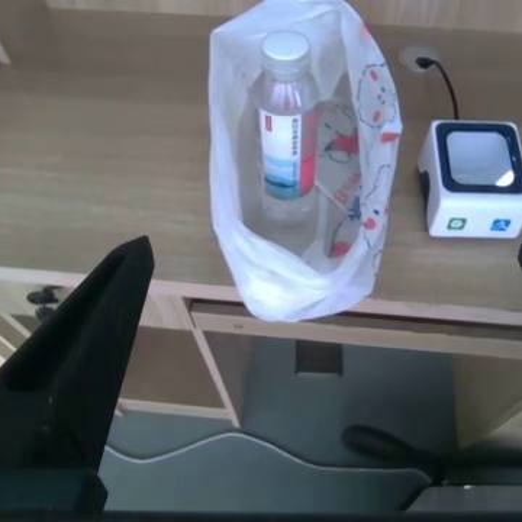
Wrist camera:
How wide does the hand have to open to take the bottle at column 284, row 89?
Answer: 5.0 cm
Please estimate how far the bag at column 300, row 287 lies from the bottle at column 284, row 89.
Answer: 15.7 cm
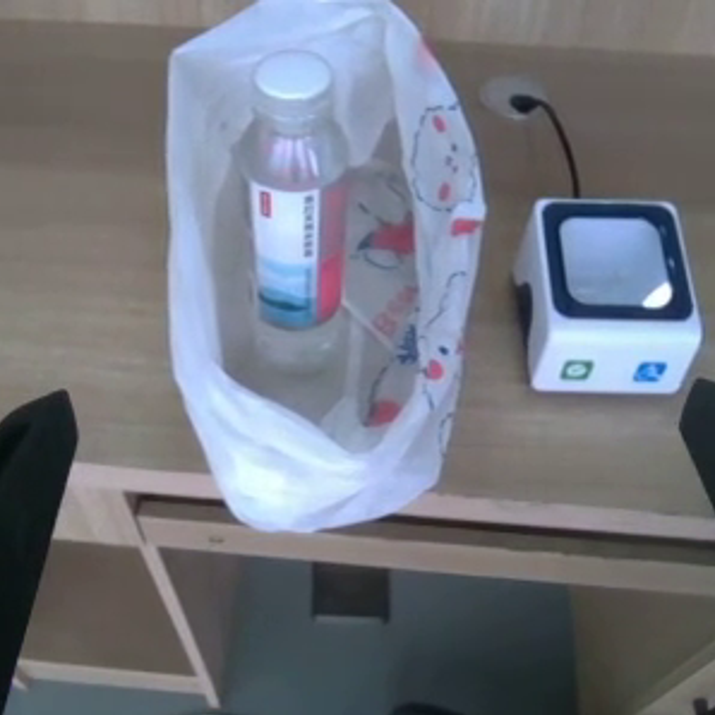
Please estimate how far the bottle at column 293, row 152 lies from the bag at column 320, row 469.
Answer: 15.1 cm
